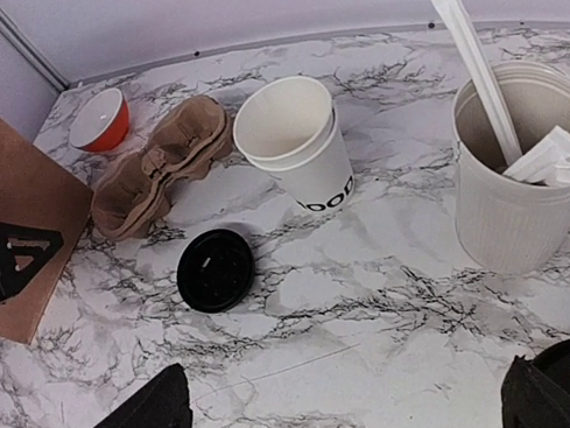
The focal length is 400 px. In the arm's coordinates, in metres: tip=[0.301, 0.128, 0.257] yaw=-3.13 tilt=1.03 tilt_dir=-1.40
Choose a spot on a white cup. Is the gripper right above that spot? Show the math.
White cup: at (286, 127)
Going straight down, the gripper lands at: (420, 403)
Gap right in the picture ≈ -0.089 m
Gap up in the picture ≈ 0.230 m
Picture right, in the arm's axes = (cos(yaw), sin(yaw)) = (cos(-3.13), sin(-3.13)) = (-1.000, -0.012)
Picture up, in the arm's axes = (-sin(yaw), cos(yaw)) = (0.012, -1.000)
Move = gap right * picture right + gap up * picture up = -0.089 * (-1.000, -0.012) + 0.230 * (0.012, -1.000) = (0.092, -0.229) m
Goal = tip + move = (0.301, 0.128) + (0.092, -0.229) = (0.393, -0.101) m
Distance to move = sqrt(0.092^2 + (-0.229)^2) = 0.247 m
Lined up (within 0.02 m)? 0.247 >= 0.02, so no
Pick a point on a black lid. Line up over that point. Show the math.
Black lid: at (216, 266)
Going straight down, the gripper lands at: (420, 403)
Gap right in the picture ≈ -0.204 m
Gap up in the picture ≈ 0.144 m
Picture right, in the arm's axes = (cos(yaw), sin(yaw)) = (cos(-3.13), sin(-3.13)) = (-1.000, -0.012)
Picture up, in the arm's axes = (-sin(yaw), cos(yaw)) = (0.012, -1.000)
Move = gap right * picture right + gap up * picture up = -0.204 * (-1.000, -0.012) + 0.144 * (0.012, -1.000) = (0.206, -0.142) m
Goal = tip + move = (0.301, 0.128) + (0.206, -0.142) = (0.507, -0.014) m
Distance to move = sqrt(0.206^2 + (-0.142)^2) = 0.250 m
Already lined up (within 0.02 m)? 0.250 >= 0.02, so no
